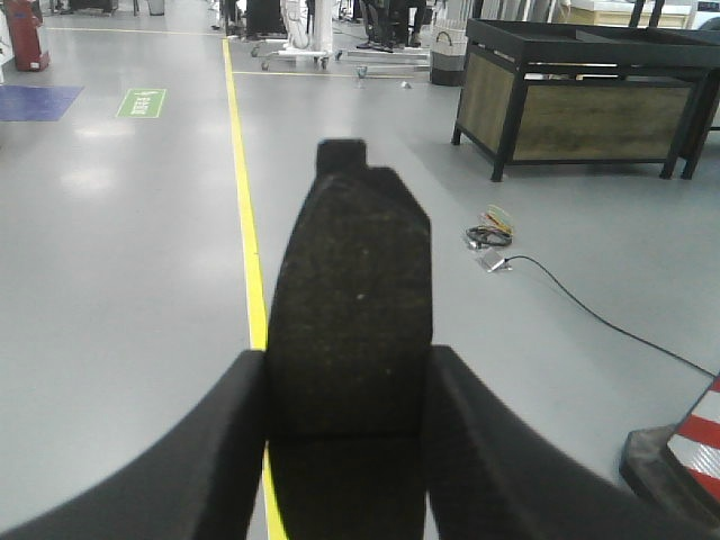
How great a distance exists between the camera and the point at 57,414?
138.2 centimetres

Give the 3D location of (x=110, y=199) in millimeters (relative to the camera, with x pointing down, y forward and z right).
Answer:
(-200, 2467, -1046)

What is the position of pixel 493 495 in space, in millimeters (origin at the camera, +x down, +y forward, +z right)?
(33, 73, 19)

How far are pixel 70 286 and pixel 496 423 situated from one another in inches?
79.44

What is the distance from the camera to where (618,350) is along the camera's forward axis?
1774mm

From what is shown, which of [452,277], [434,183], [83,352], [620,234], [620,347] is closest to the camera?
[83,352]

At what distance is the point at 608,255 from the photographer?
2329mm

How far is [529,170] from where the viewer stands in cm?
316.5

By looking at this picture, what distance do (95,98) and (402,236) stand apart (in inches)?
166.40

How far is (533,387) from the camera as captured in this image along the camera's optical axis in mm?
1590

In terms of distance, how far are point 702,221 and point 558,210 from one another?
0.691 metres

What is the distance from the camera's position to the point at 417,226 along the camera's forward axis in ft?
0.386

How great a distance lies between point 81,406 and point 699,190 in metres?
3.135

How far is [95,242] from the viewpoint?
2.126m

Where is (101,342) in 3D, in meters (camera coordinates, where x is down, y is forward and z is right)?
(0.286, 1.629, -0.716)

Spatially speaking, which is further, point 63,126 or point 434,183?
point 63,126

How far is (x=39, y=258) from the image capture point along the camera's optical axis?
2006 mm

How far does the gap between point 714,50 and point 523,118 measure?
1021 millimetres

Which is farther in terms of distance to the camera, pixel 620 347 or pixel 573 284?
pixel 573 284

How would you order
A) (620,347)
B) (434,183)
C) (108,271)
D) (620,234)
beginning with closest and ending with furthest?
(620,347), (108,271), (620,234), (434,183)

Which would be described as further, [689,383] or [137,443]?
[689,383]

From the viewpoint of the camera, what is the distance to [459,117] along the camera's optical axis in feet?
11.173

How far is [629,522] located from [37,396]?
163.6 cm
